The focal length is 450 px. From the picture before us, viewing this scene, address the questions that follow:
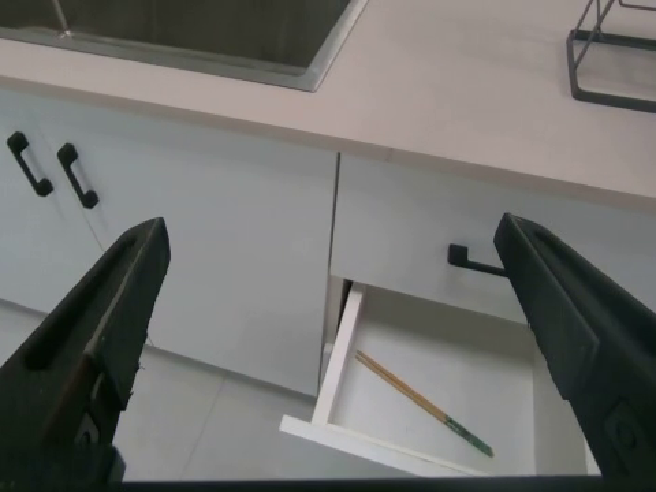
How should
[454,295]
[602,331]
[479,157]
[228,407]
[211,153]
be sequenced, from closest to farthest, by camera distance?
[602,331] < [479,157] < [211,153] < [454,295] < [228,407]

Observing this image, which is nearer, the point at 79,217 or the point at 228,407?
the point at 79,217

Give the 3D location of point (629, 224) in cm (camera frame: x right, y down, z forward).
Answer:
(27.4, -1.9, 42.4)

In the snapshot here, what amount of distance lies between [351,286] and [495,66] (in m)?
0.33

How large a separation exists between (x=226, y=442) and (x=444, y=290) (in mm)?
660

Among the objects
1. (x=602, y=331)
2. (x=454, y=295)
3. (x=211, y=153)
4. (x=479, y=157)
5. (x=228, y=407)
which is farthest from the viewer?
(x=228, y=407)

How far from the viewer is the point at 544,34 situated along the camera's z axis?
23.69 inches

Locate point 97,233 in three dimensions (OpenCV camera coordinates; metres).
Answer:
(-0.358, -0.020, 0.671)

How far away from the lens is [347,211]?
50.5cm

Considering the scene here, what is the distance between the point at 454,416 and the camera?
676 mm

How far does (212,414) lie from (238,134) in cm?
75.9

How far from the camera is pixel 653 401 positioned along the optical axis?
7.4 cm

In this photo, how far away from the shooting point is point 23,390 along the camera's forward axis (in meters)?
0.07

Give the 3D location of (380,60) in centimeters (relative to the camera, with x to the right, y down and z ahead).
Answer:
(5.9, -21.5, 52.5)

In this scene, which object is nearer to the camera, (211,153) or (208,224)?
(211,153)

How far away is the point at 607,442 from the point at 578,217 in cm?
39.6

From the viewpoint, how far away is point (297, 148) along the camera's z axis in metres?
0.45

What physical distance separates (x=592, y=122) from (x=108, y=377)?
0.52 metres

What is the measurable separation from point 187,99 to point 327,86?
0.14 m

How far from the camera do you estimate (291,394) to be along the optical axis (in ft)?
3.40

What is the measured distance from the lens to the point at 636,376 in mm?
78

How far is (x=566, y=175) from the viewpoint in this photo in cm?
40.3

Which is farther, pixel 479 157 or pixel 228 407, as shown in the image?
pixel 228 407
